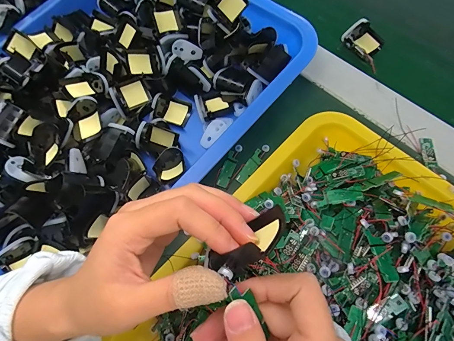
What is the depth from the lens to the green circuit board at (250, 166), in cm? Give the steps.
Edges: (261, 150), (237, 181)
True span across the line of sight ~ 4.4 cm
Span in pixels = sqrt((261 - 237)**2 + (181 - 150)**2) = 39 px
Focal length ~ 290 px
Depth = focal length * true span / span in pixels = 290 * 4.4 / 39 = 32.7 cm
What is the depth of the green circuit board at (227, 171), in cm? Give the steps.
Edges: (236, 151), (219, 187)
True span across the line of sight ~ 4.4 cm
Span in pixels = sqrt((236 - 219)**2 + (187 - 151)**2) = 40 px
Depth = focal length * true span / span in pixels = 290 * 4.4 / 40 = 31.9 cm
